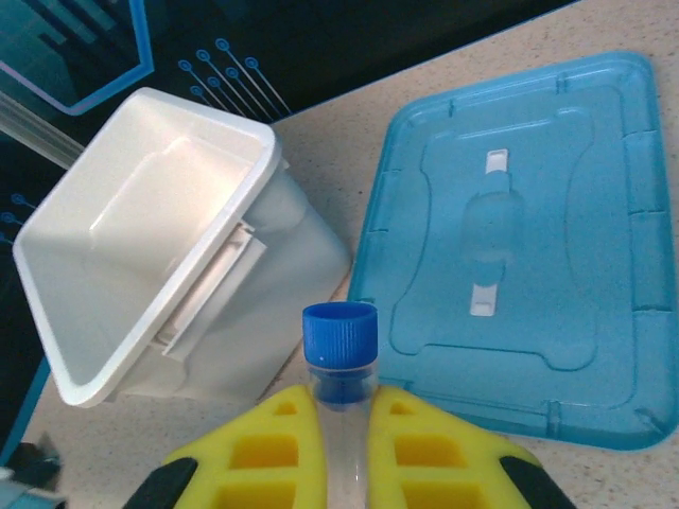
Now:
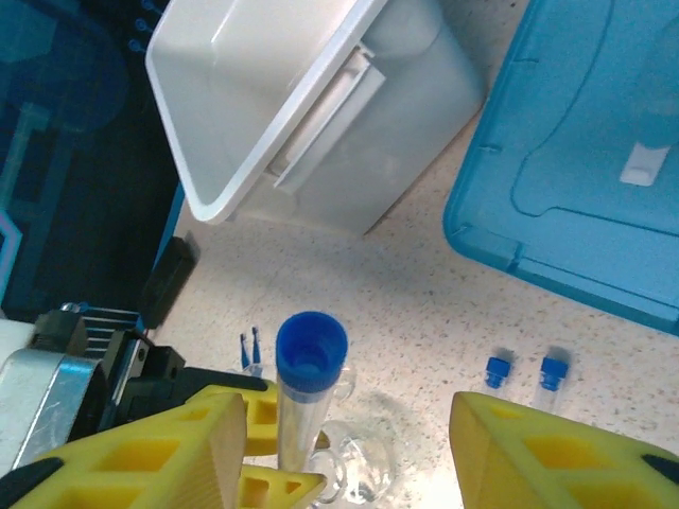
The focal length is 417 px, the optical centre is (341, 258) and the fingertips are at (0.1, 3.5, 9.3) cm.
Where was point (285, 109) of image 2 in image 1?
[173, 280]
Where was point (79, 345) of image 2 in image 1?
out of view
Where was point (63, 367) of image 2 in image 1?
out of view
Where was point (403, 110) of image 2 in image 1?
[284, 274]
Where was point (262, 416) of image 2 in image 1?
out of view
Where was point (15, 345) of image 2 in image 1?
out of view
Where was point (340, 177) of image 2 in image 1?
[229, 341]
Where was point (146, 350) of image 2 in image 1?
out of view
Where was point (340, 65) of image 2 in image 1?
[224, 239]
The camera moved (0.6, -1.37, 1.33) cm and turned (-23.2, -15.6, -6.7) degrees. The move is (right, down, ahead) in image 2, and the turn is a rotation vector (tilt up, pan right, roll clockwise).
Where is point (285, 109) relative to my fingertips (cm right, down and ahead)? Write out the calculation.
Same point in image 1: (173, 280)
Lens distortion: small
Without the rotation = (173, 280) rotated by (23.2, 15.6, 6.7) degrees = (297, 95)
Disparity in y = 95 − 109 = -14 px
Pixels from centre = 95 − 258 = -163 px
Depth = (focal length × move down − pixels from centre × move ahead) ÷ disparity = (417 × (-1.37) − (-163) × 1.33) ÷ (-14) = (-571.29 − (-216.79)) ÷ (-14) = -354.5 ÷ (-14) = 25.3 cm
Right of the camera = (x − centre x) × depth ÷ focal length = (285 − 341) × 25.3 ÷ 417 = -3.4 cm
Down from the camera = (y − centre y) × depth ÷ focal length = (109 − 258) × 25.3 ÷ 417 = -9.0 cm
From the fingertips = (right, down, depth) − fingertips = (-3.4, -9.0, 25.3) − (0.1, 3.5, 9.3) = (-3.5, -12.5, 16.0) cm
Would closing now pinch that exact spot? no
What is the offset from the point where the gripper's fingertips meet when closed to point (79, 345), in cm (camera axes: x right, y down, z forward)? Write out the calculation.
Same point in image 1: out of view, so can't triangulate
Depth by eye ≈ 13.0 cm
Right of the camera = (x − centre x) × depth ÷ focal length = (79 − 341) × 13.0 ÷ 417 = -8.2 cm
Down from the camera = (y − centre y) × depth ÷ focal length = (345 − 258) × 13.0 ÷ 417 = 2.7 cm
From the fingertips = (right, down, depth) − fingertips = (-8.2, 2.7, 13.0) − (0.1, 3.5, 9.3) = (-8.3, -0.8, 3.7) cm
Would closing now pinch that exact spot? no
